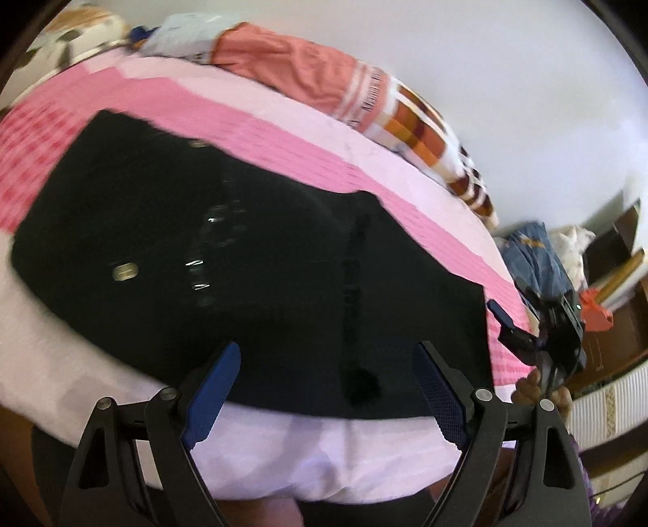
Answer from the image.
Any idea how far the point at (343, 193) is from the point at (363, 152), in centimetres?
18.6 cm
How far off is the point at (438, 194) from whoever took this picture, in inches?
21.0 in
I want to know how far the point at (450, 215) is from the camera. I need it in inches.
20.1 in
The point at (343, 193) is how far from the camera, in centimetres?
28.1 cm
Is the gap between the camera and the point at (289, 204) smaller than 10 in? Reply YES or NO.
YES
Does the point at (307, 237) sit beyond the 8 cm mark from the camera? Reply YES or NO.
YES
